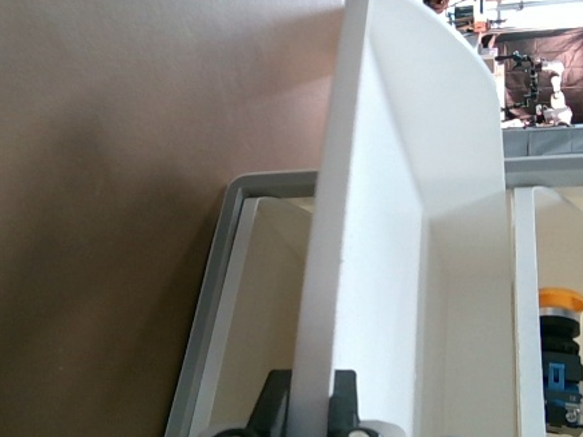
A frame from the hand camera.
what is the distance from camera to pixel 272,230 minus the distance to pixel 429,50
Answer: ~14.1 centimetres
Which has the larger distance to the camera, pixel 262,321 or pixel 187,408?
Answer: pixel 262,321
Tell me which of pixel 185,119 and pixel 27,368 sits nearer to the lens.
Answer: pixel 27,368
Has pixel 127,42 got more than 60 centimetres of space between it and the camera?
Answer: no
